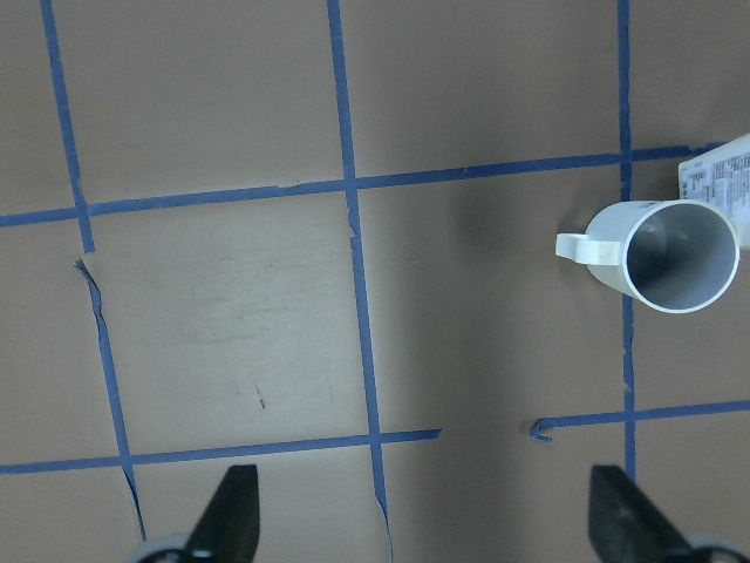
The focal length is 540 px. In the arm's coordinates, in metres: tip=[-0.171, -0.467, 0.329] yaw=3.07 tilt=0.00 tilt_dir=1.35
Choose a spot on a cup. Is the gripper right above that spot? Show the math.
Cup: at (665, 252)
Spot straight below the gripper: (394, 303)
Offset right in the picture: about 0.238 m
Offset up in the picture: about 0.043 m
Picture right, in the arm's axes = (cos(yaw), sin(yaw)) = (cos(3.07), sin(3.07)) = (-0.997, 0.072)
Picture up, in the arm's axes = (-sin(yaw), cos(yaw)) = (-0.072, -0.997)
Move = offset right * picture right + offset up * picture up = 0.238 * (-0.997, 0.072) + 0.043 * (-0.072, -0.997) = (-0.240, -0.026) m
New position = tip + move = (-0.171, -0.467) + (-0.240, -0.026) = (-0.411, -0.493) m
Distance to move = sqrt((-0.240)^2 + (-0.026)^2) = 0.241 m
Lined up (within 0.02 m)? 0.241 >= 0.02, so no
